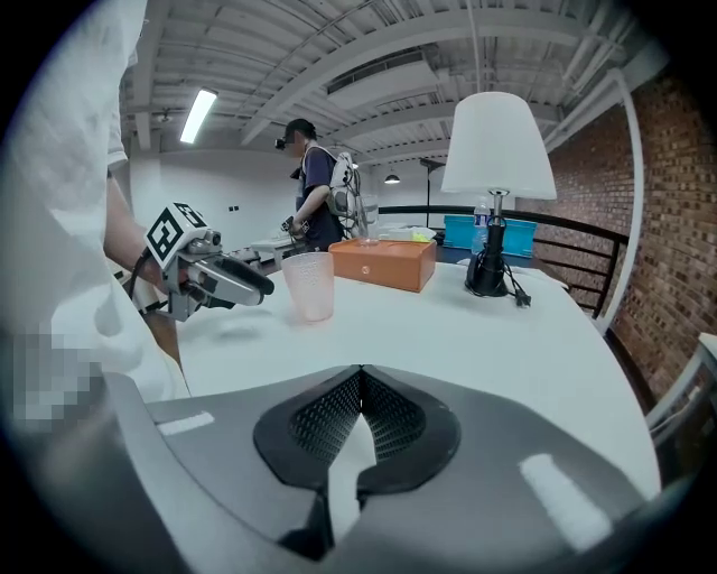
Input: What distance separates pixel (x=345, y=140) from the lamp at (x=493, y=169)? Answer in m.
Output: About 4.654m
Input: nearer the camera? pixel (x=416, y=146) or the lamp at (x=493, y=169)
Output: The lamp at (x=493, y=169)
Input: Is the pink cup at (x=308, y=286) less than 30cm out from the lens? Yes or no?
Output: Yes
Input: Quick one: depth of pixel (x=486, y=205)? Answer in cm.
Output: About 52.5cm
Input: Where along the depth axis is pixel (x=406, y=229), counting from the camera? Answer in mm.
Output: About 633mm
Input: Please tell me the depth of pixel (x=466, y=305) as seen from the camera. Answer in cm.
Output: About 27.0cm
